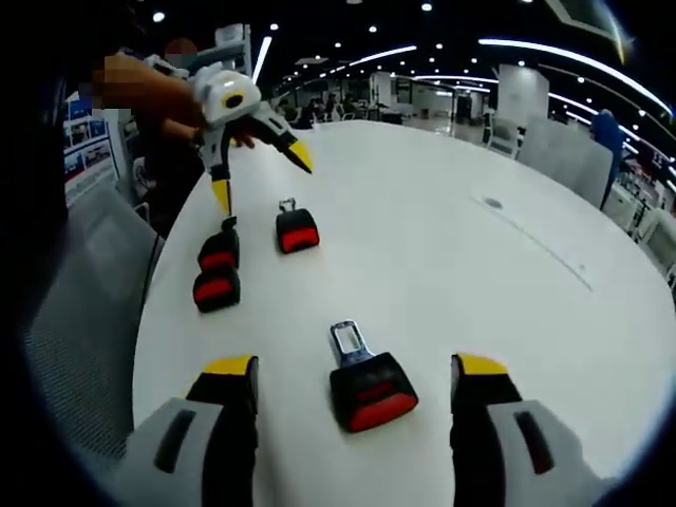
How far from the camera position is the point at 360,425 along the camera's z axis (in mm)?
107

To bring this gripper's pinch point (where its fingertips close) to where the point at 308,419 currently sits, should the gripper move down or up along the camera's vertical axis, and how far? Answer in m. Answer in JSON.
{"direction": "down", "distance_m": 0.053}

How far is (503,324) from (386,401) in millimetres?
143

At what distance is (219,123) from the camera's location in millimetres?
211

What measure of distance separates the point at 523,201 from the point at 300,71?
690.4 cm

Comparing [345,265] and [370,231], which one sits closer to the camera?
[345,265]

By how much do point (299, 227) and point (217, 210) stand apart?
0.256 metres

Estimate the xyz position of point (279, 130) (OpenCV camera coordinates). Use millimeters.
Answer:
(-86, -168, 248)

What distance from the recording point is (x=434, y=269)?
23.4 centimetres

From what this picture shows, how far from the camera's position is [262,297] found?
21.8 cm

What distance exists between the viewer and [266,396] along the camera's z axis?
14.0 cm

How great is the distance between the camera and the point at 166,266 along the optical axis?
269mm

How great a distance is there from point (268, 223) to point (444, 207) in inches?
11.40

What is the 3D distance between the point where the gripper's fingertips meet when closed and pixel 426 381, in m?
0.068

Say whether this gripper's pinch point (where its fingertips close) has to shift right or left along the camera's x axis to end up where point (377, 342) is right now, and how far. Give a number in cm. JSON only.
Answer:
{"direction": "right", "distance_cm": 2.3}

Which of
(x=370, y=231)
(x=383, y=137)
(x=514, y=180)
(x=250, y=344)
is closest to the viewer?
(x=250, y=344)

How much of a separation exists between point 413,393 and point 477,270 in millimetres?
174

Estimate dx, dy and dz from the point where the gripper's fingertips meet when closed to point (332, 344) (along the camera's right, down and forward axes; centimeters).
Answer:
(-1.5, 1.0, 5.0)

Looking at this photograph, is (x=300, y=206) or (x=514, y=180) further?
(x=514, y=180)

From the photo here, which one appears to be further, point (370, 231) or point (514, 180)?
point (514, 180)

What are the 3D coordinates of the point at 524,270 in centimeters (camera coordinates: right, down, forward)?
(23.1, 1.6, 22.0)

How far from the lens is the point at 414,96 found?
186.15 inches

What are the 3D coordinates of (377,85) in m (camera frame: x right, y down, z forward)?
(0.883, -4.779, 4.710)

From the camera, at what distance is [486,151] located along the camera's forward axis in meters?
0.763

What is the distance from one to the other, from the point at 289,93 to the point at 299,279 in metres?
6.865

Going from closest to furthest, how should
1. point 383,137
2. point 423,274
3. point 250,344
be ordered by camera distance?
1. point 250,344
2. point 423,274
3. point 383,137

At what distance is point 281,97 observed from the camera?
496.7 cm
